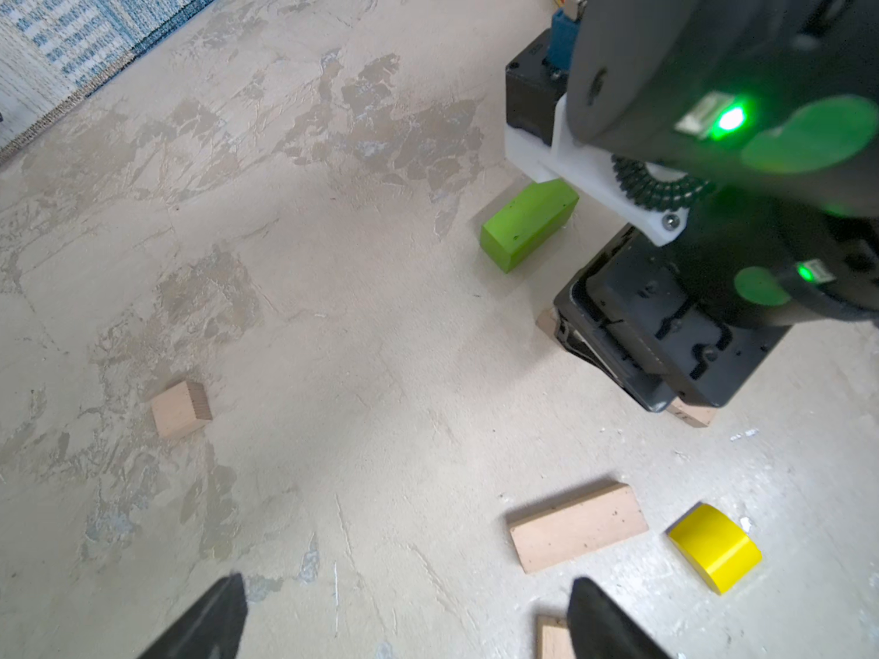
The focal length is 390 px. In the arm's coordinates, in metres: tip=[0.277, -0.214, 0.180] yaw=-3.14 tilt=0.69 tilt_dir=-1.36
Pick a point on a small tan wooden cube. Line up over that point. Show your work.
Small tan wooden cube: pixel (181, 411)
Where the gripper would land: (445, 474)
Offset right in the image ~ -0.182 m
Offset up in the image ~ 0.039 m
Image right, in the arm's axes = (cos(yaw), sin(yaw)) = (cos(-3.14), sin(-3.14)) = (-1.000, -0.002)
Image up, in the arm's axes = (-sin(yaw), cos(yaw)) = (0.002, -1.000)
Move = offset right * image right + offset up * image up = -0.182 * (-1.000, -0.002) + 0.039 * (0.002, -1.000) = (0.182, -0.039) m
Goal = tip + move = (0.277, -0.214) + (0.182, -0.039) = (0.459, -0.253) m
Length of the move = sqrt(0.182**2 + (-0.039)**2) = 0.186 m
Lined up before the move (within 0.02 m)? 0.186 >= 0.02, so no
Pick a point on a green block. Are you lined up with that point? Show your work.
Green block: pixel (539, 210)
Where the gripper would land: (445, 474)
Offset right in the image ~ 0.067 m
Offset up in the image ~ 0.161 m
Image right, in the arm's axes = (cos(yaw), sin(yaw)) = (cos(-3.14), sin(-3.14)) = (-1.000, -0.002)
Image up, in the arm's axes = (-sin(yaw), cos(yaw)) = (0.002, -1.000)
Move = offset right * image right + offset up * image up = 0.067 * (-1.000, -0.002) + 0.161 * (0.002, -1.000) = (-0.067, -0.161) m
Goal = tip + move = (0.277, -0.214) + (-0.067, -0.161) = (0.210, -0.375) m
Length of the move = sqrt((-0.067)**2 + (-0.161)**2) = 0.174 m
Lined up (within 0.02 m)? 0.174 >= 0.02, so no
